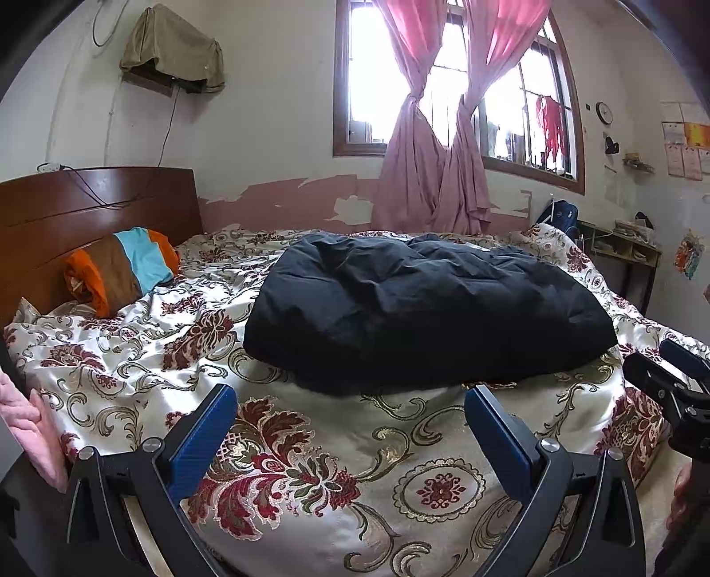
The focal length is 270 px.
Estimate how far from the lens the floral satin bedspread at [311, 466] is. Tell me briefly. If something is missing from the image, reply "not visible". It's about 22.4 centimetres away.
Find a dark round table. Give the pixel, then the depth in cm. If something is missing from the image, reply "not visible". not visible
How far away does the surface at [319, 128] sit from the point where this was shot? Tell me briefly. Maybe 132.3 centimetres.
